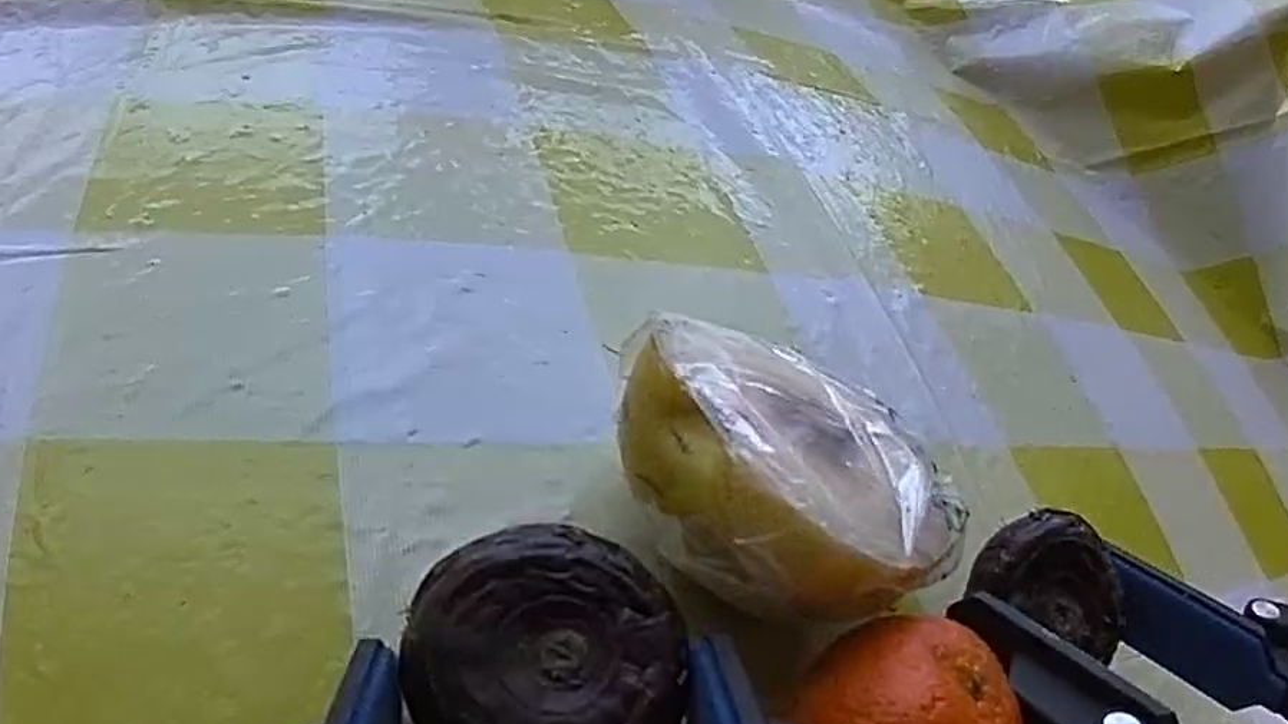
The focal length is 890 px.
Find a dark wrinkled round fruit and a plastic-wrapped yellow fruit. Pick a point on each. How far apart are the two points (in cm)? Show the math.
Dark wrinkled round fruit: at (547, 645), depth ≈ 11.6 cm
Plastic-wrapped yellow fruit: at (793, 491), depth ≈ 12.6 cm
Offset across the image ≈ 4.1 cm
Depth offset = 12.6 - 11.6 = 1.0 cm
Distance = sqrt(offset across the image^2 + depth offset^2) = sqrt(4.1^2 + 1.0^2) = 4.2 cm
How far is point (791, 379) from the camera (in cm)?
14.8
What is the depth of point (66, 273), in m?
0.160
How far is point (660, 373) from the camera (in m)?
0.139
